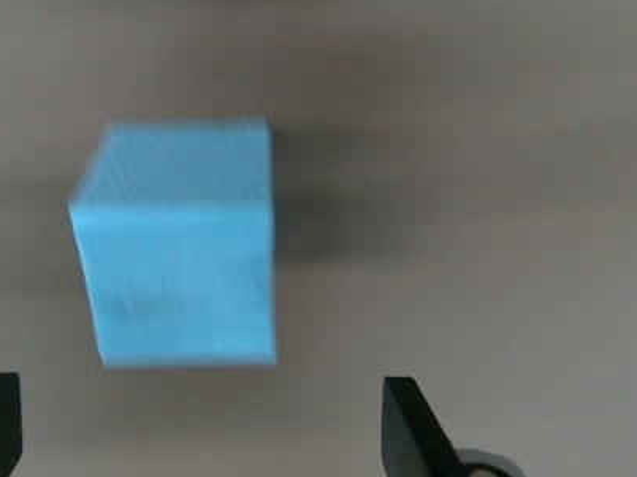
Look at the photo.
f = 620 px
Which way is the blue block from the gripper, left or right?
left
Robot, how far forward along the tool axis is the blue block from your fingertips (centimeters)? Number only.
3.3
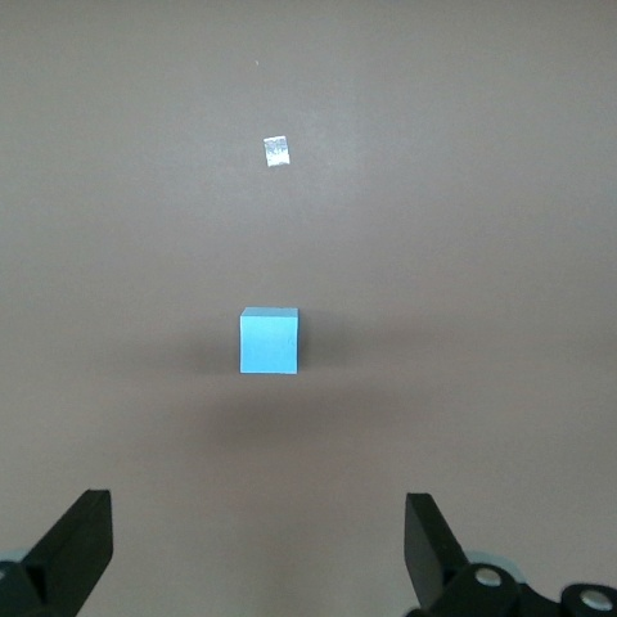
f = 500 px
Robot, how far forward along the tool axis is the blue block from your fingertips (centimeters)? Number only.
35.6
